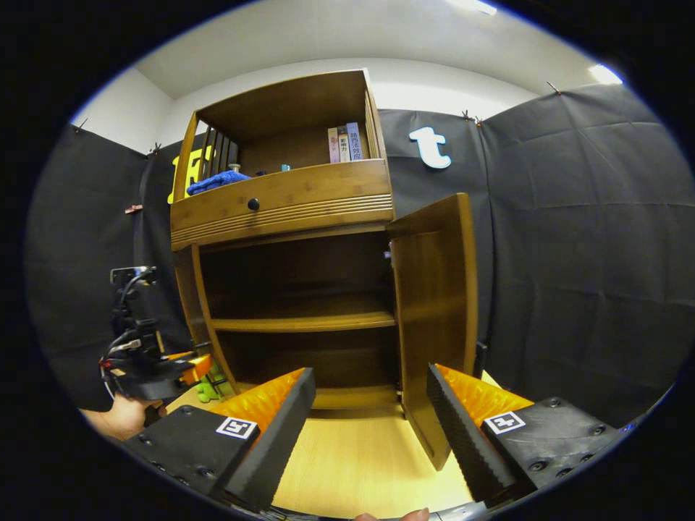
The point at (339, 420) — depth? roughly 534 millimeters
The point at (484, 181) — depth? roughly 1019 millimeters
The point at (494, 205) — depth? roughly 999 millimeters
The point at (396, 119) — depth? roughly 1028 millimeters
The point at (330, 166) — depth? roughly 454 millimeters
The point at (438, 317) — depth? roughly 245 millimeters
